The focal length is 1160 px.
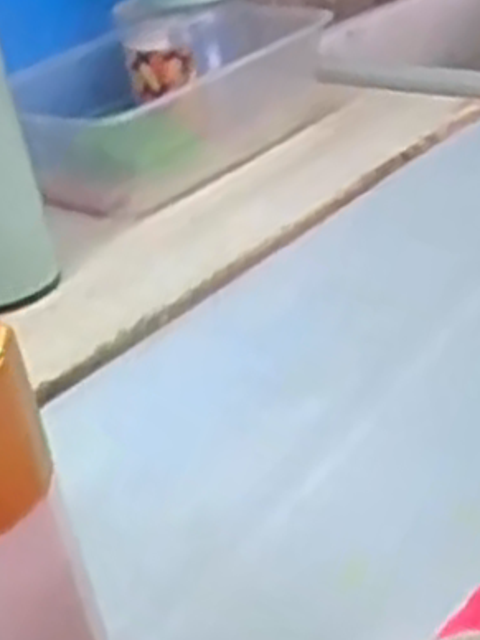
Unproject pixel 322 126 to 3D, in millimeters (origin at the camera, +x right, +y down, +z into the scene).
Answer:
(55, -129, 772)

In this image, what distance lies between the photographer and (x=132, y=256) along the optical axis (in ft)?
2.071

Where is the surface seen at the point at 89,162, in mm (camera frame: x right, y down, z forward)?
(-88, -92, 689)

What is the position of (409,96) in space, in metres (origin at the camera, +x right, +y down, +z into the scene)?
(0.115, -0.151, 0.784)

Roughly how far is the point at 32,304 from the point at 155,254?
3.10 inches

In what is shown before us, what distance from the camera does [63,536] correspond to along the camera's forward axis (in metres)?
0.318

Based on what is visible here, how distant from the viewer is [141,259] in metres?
0.627

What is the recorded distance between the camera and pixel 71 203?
2.241 ft

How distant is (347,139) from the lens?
75.1 cm

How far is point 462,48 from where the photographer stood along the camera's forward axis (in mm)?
1058

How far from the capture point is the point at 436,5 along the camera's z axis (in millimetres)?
1039

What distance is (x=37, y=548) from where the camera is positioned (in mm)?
312

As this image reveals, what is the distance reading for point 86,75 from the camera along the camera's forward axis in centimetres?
72.7

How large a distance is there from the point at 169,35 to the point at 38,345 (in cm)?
27.3

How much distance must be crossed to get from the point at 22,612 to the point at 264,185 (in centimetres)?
43.7

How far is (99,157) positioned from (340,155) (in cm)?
15.2
